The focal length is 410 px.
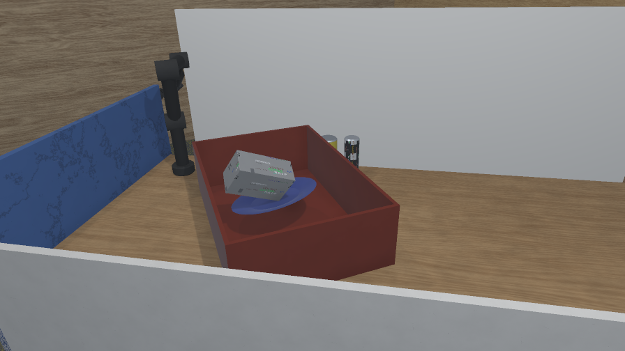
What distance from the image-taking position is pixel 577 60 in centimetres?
145.7

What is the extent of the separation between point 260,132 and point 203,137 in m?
0.613

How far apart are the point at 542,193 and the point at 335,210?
67.5cm

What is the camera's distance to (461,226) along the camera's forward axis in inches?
45.19

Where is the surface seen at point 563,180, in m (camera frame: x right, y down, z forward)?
(0.852, 0.018, 1.383)

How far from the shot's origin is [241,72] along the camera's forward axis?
171.2cm

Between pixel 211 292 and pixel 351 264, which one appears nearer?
pixel 211 292

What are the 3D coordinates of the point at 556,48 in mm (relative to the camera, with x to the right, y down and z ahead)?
(872, -454, 1452)

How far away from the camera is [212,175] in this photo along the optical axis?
53.98 inches

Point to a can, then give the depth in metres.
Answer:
(351, 149), 1.406 metres

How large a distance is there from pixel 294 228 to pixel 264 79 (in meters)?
1.011

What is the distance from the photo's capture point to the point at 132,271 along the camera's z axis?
2.573 ft

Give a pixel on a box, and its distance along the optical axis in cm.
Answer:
(258, 176), 101.2 cm

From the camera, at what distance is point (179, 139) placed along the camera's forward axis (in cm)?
142.2

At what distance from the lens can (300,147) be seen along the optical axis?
1.449m

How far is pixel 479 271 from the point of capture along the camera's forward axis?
977mm

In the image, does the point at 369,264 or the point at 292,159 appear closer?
the point at 369,264

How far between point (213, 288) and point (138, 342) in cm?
26.8

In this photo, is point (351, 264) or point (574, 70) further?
point (574, 70)

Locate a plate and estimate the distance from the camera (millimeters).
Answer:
[270, 205], 1103 millimeters
